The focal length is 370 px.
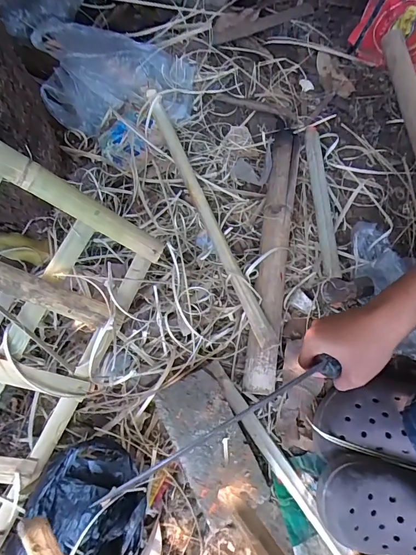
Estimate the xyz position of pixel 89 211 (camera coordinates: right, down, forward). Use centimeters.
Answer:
(-13.6, -7.6, 41.9)

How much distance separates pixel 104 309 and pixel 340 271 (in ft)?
1.20

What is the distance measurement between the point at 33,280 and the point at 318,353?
31.8cm

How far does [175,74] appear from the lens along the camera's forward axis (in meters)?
0.68

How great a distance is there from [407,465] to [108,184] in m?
0.58

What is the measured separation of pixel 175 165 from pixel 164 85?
186mm

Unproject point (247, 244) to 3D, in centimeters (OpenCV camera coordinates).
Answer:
(6.4, -5.3, 58.7)

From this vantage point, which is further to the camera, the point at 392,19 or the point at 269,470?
the point at 392,19

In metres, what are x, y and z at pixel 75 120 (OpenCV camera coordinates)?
(-0.222, -0.263, 0.613)

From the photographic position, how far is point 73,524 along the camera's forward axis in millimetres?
445

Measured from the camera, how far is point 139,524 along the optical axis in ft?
1.36

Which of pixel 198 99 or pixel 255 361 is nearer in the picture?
pixel 255 361

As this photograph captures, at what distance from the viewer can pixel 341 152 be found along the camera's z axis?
0.65 m

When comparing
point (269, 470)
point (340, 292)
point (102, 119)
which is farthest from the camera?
point (102, 119)

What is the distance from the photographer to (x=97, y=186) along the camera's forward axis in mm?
586

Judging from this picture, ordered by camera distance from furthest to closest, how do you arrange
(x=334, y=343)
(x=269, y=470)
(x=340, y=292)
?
(x=340, y=292), (x=269, y=470), (x=334, y=343)

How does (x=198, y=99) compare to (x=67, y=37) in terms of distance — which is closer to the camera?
(x=67, y=37)

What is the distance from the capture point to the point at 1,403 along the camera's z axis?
0.51m

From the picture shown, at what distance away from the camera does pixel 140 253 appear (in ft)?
1.53

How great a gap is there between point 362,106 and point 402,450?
580 millimetres

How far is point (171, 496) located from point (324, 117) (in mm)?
650

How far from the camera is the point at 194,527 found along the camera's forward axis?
0.47 m

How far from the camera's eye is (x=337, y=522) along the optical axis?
415 millimetres
